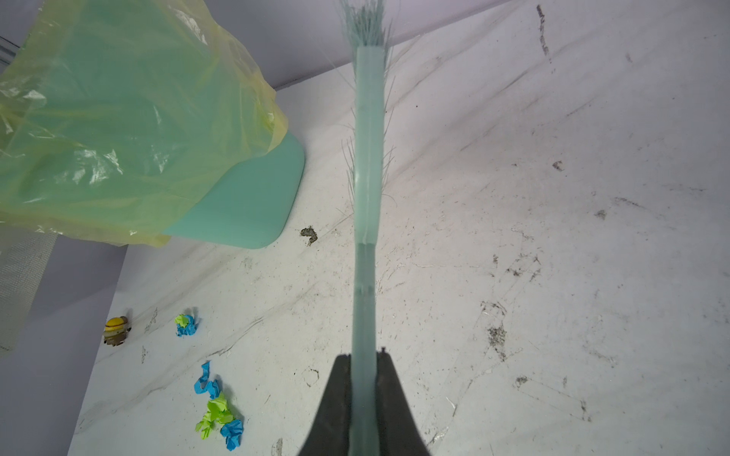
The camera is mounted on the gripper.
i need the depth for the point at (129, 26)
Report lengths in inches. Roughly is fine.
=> 7
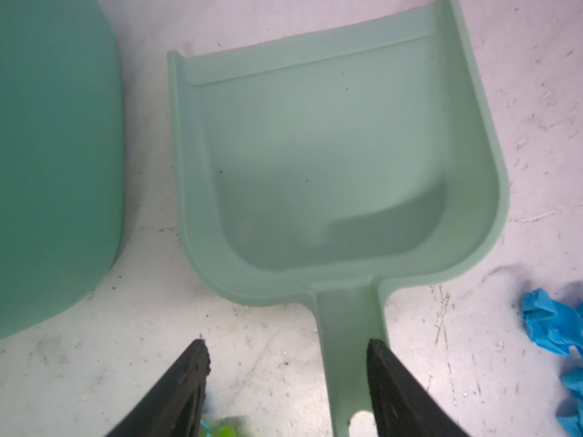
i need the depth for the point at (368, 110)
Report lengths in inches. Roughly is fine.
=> 5
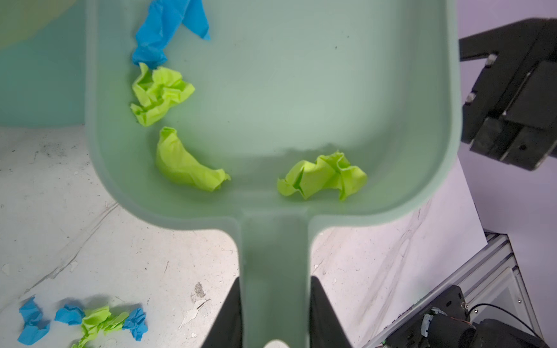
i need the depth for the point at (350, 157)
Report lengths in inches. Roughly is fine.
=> 4
